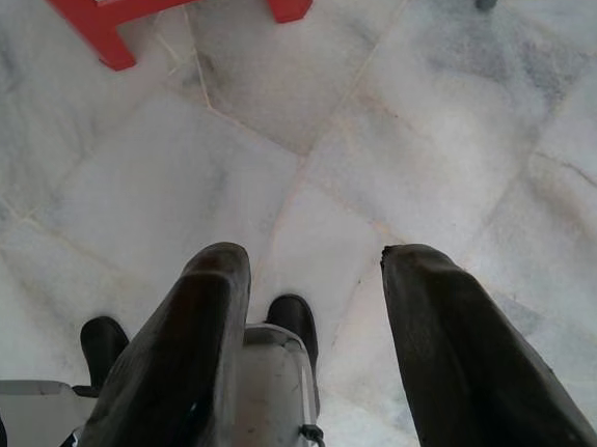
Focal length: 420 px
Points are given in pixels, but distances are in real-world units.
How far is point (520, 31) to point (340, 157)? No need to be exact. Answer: 32 cm
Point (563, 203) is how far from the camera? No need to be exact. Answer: 61 cm
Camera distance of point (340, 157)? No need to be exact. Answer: 63 cm
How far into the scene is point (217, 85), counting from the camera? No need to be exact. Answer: 64 cm
